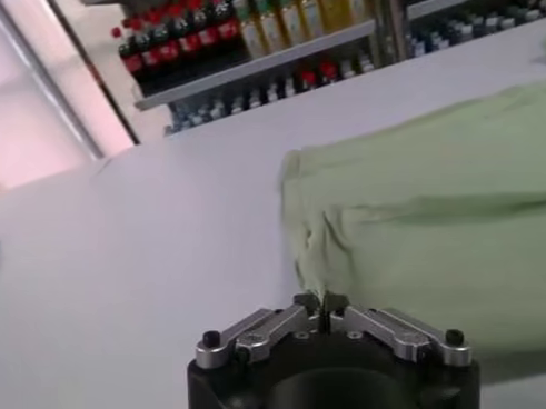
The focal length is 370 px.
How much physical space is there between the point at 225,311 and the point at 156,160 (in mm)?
387

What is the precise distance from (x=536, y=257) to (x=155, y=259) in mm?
351

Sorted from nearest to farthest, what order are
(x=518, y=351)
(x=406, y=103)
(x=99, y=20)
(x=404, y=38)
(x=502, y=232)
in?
(x=518, y=351) → (x=502, y=232) → (x=406, y=103) → (x=404, y=38) → (x=99, y=20)

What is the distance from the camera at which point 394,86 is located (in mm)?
539

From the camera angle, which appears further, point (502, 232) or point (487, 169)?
point (487, 169)

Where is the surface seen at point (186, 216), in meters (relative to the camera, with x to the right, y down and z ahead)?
(-0.104, 0.014, 0.452)

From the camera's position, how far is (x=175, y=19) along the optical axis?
1.240 meters

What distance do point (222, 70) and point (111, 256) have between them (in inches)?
39.46

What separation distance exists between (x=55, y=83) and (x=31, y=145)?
1.422ft

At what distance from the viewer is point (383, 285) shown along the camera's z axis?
0.260m

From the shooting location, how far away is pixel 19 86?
6.514 ft

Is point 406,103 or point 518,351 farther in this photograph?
point 406,103

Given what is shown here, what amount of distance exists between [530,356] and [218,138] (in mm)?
508

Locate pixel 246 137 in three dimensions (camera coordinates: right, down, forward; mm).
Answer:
(-40, -104, 576)

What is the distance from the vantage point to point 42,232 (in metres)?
0.558

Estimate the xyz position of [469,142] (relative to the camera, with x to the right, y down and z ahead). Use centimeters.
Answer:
(20.1, -6.3, 36.0)

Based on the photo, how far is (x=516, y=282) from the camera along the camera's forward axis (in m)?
0.236

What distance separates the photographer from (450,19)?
1.338 metres

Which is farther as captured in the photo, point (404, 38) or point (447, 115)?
point (404, 38)

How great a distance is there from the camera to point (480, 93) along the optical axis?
43.7 cm

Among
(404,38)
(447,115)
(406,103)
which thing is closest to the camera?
(447,115)

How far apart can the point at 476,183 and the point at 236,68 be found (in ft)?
3.642

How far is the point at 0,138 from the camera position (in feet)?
7.102
